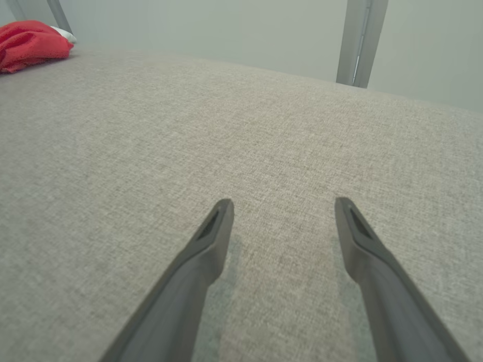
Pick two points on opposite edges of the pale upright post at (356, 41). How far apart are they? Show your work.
Actual span: about 6.7 cm
Opposite edges: (342, 39), (377, 44)
Apparent span = sqrt((377 - 342)^2 + (44 - 39)^2) = 35 px
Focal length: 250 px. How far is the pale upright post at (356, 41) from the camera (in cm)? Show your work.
Distance = focal length * actual span / apparent span = 250 * 6.7 / 35 = 47.9 cm
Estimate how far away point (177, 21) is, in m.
0.610
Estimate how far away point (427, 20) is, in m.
0.411
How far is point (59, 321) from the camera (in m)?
0.090
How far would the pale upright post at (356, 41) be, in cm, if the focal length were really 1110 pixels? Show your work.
Distance = focal length * actual span / apparent span = 1110 * 6.7 / 35 = 212.5 cm
